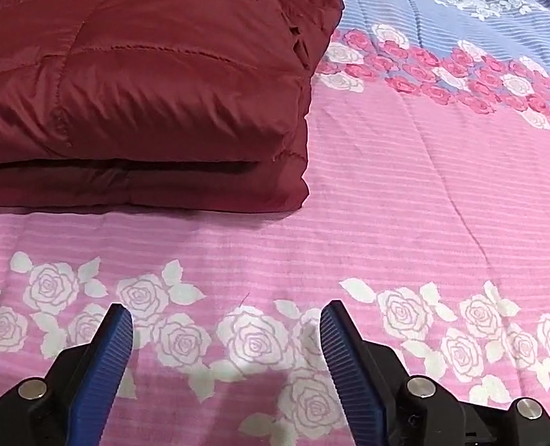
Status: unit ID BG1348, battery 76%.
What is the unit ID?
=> BG1348
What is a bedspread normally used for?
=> It is used to cover a bed.
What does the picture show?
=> A folded, dark red, padded item lies on pink fabric patterned with pale roses, with two gripper fingers at the bottom edge.
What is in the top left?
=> A folded dark red puffy garment
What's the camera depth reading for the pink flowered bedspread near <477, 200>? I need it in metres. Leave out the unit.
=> 0.219
